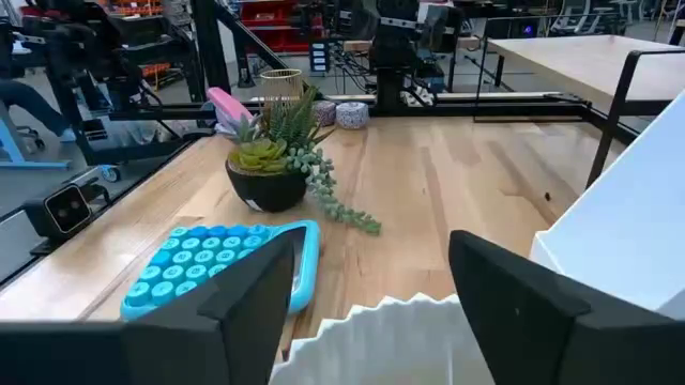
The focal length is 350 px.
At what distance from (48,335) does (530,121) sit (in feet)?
2.429

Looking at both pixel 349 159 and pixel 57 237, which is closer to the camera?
pixel 57 237

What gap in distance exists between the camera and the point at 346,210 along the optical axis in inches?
15.60

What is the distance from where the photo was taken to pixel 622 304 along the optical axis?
0.215 ft

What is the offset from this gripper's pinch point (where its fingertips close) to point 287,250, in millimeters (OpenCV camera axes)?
(-25, -3, -17)

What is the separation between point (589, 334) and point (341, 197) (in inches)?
15.09

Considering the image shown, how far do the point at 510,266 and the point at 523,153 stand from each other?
505 mm

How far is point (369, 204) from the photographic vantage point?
41.7 centimetres

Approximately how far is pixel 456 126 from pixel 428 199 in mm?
278

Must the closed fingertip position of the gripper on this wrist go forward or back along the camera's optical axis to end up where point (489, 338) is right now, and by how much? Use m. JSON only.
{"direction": "back", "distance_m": 0.027}

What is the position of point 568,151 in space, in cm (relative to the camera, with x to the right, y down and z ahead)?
(34.2, -6.2, 52.0)

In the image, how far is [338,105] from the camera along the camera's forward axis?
0.675 metres

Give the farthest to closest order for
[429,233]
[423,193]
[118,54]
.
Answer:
[118,54]
[423,193]
[429,233]

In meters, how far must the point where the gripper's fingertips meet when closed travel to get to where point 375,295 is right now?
0.193

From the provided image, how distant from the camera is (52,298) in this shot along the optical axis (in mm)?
302

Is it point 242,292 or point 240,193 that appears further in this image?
point 240,193

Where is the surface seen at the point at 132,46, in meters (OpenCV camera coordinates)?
(-0.454, -0.317, 0.748)

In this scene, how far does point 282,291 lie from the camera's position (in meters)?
0.088

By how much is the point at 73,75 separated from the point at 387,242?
67.0 centimetres

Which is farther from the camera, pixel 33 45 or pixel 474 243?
pixel 33 45

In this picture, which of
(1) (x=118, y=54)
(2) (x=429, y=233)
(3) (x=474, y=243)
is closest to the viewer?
(3) (x=474, y=243)

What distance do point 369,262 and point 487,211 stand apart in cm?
16.0

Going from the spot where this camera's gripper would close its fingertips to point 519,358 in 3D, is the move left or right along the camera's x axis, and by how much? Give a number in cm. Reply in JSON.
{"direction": "right", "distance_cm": 2.6}

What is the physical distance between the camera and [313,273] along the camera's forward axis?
0.293 m

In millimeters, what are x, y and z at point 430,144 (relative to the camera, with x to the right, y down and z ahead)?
(145, -78, 571)

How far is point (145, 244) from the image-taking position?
14.49 inches

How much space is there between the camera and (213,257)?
11.91 inches
